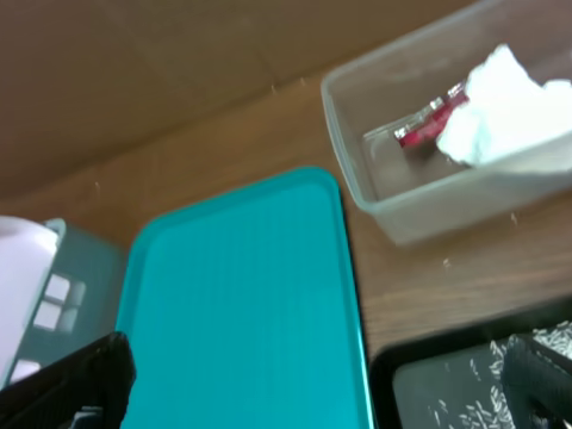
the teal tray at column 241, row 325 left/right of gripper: left
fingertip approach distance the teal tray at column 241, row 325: 256 mm
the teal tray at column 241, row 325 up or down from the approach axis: down
